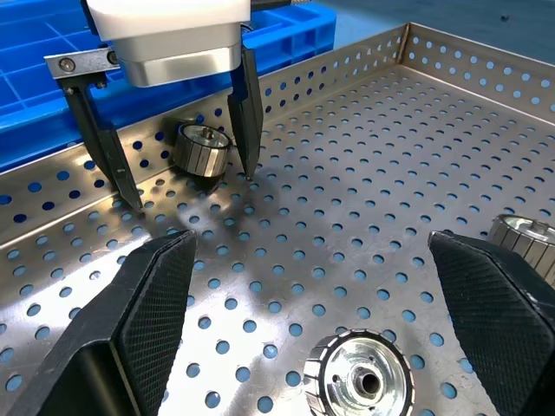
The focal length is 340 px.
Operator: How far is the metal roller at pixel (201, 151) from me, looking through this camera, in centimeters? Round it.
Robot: About 21 centimeters.
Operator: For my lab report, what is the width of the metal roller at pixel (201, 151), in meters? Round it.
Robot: About 0.03 meters.
